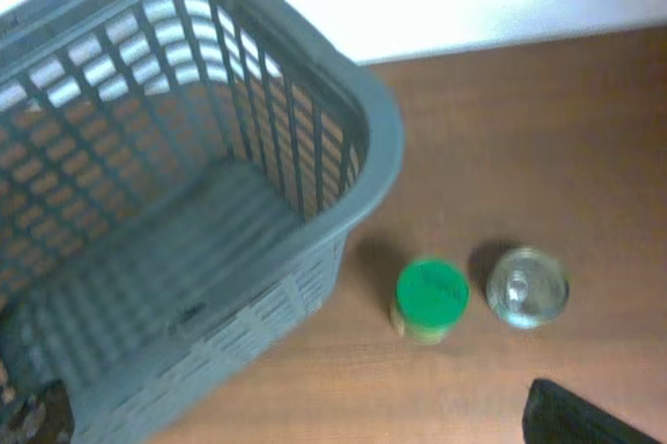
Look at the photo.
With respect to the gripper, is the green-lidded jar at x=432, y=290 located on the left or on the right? Right.
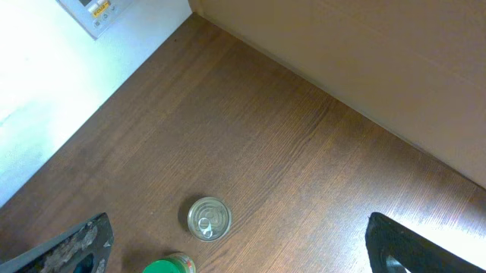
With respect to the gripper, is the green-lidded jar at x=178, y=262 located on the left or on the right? Left.
